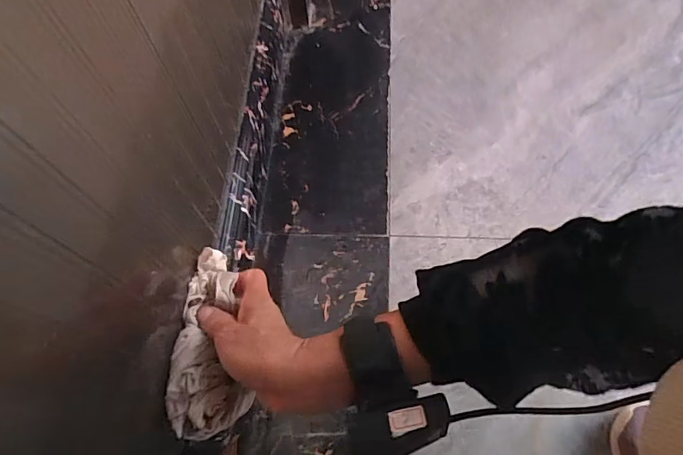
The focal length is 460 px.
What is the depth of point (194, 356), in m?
0.35
